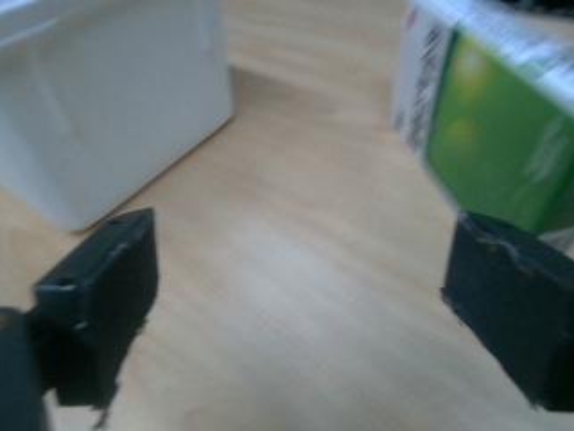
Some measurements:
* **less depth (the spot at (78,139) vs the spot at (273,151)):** the spot at (78,139)
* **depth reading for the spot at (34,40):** 16 centimetres
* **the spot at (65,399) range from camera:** 7 centimetres
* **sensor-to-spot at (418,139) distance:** 25 centimetres
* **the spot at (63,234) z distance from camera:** 23 centimetres
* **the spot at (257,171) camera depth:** 27 centimetres
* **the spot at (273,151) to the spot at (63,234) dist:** 15 centimetres
